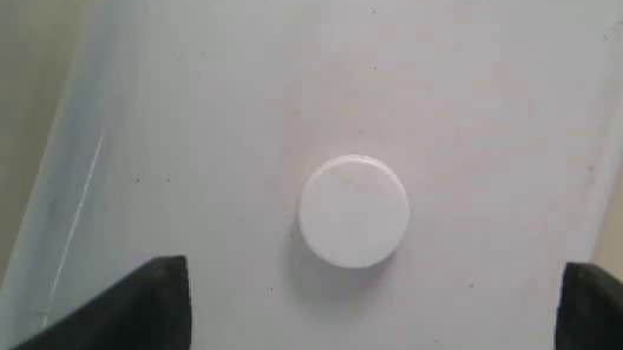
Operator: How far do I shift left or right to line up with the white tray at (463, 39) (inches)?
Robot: 1.2 to the right
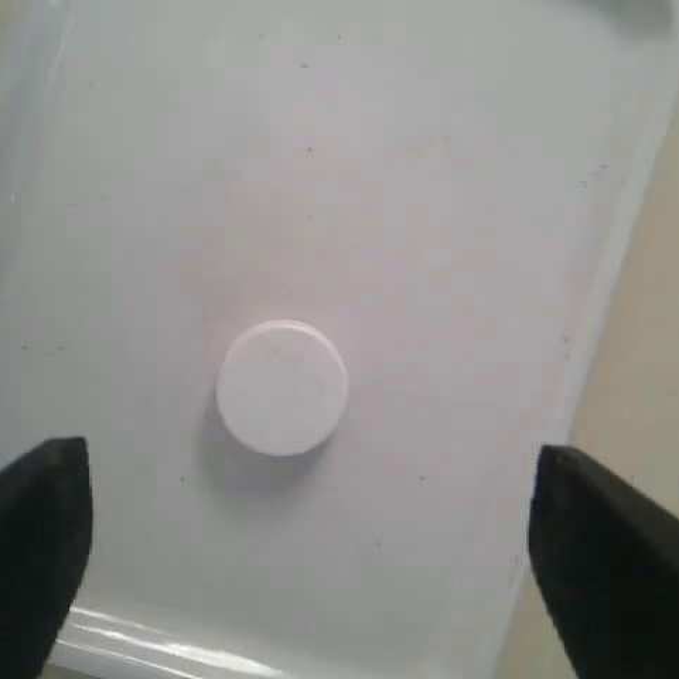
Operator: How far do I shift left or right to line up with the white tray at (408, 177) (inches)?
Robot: 1.1 to the right
